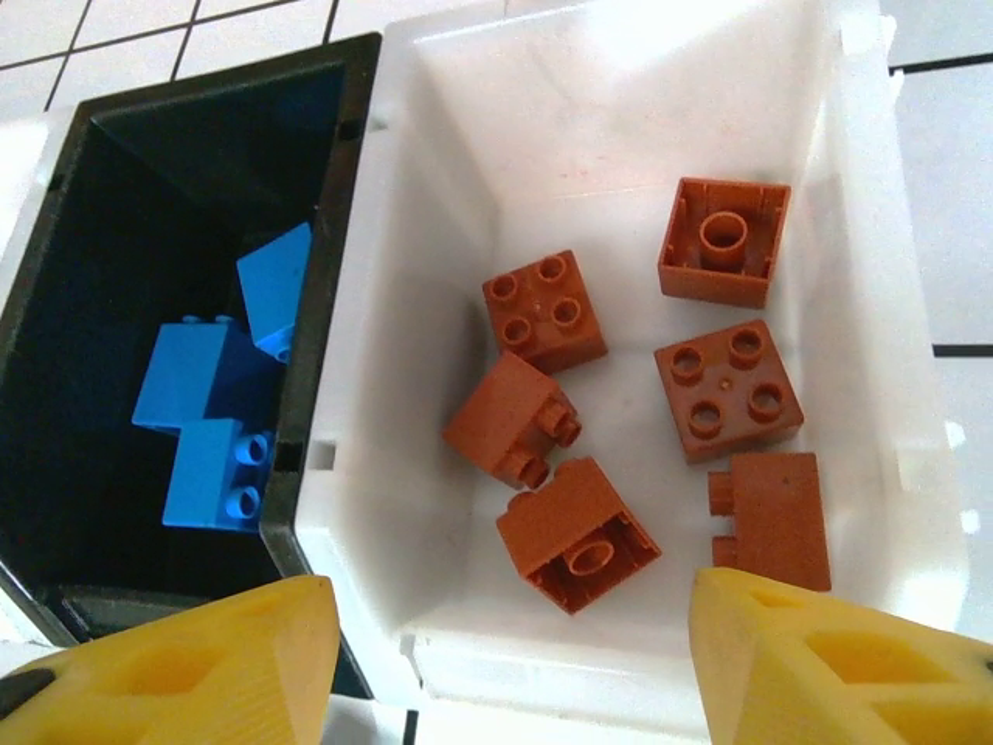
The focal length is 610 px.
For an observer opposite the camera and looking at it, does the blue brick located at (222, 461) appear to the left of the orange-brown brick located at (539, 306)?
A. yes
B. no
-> B. no
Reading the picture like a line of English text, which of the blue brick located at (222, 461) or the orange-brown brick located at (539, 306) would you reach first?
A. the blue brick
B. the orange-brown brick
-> A. the blue brick
